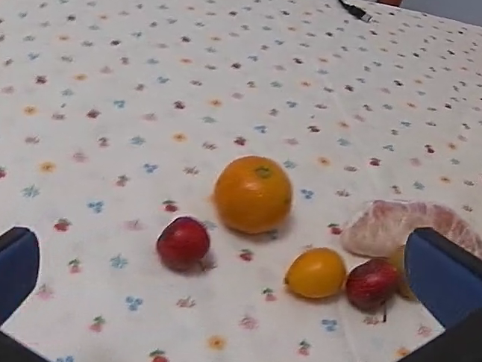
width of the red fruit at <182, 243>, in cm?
Maybe 2.4 cm.
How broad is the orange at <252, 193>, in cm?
Something like 3.8 cm.
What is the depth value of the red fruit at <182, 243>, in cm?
The red fruit at <182, 243> sits about 23.6 cm away.
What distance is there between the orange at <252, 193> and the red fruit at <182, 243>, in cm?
Estimated: 4.3 cm.
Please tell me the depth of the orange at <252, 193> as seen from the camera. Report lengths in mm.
I'd say 258 mm.
